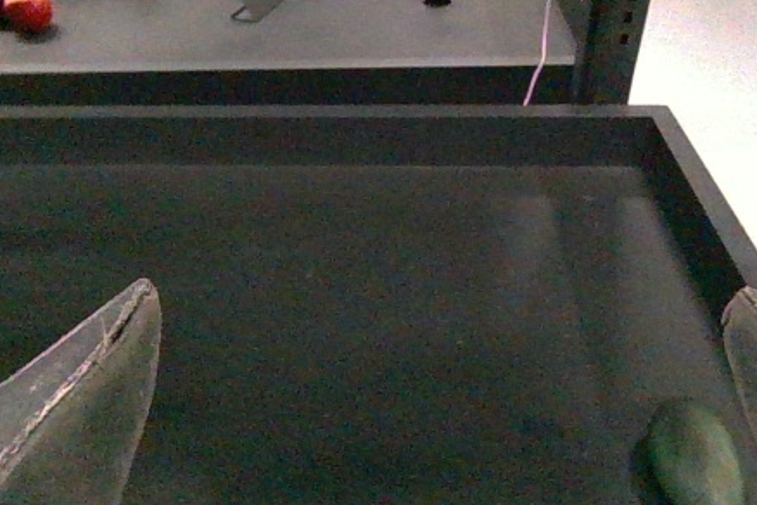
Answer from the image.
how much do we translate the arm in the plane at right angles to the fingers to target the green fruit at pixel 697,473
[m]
Right 0.191 metres, then down 0.326 metres

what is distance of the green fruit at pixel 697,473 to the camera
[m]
Around 0.438 metres

